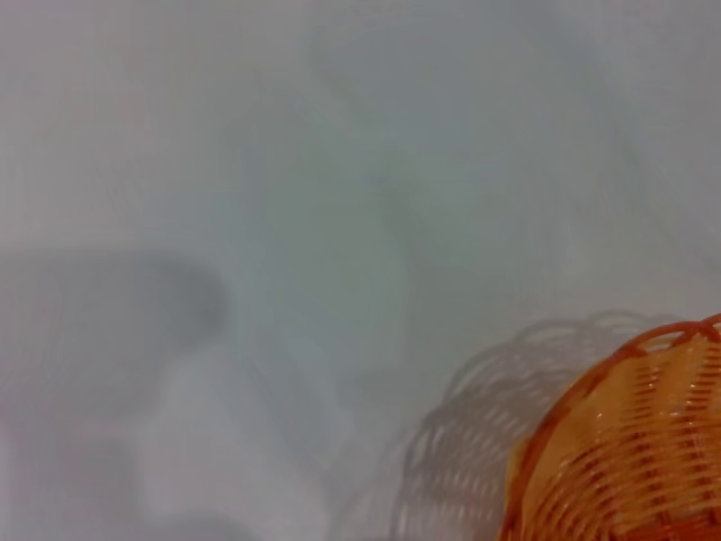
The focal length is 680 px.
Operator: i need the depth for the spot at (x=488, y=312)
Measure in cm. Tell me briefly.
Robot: It's roughly 25.1 centimetres from the lens.
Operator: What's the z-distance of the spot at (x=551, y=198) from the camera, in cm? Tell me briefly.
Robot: The camera is 27.3 centimetres from the spot at (x=551, y=198).
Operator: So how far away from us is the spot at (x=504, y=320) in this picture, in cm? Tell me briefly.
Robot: Estimated at 25.2 centimetres.
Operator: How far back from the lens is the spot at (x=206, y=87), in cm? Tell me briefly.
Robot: It's roughly 23.8 centimetres from the lens.
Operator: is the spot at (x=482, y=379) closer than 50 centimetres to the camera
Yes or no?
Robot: Yes
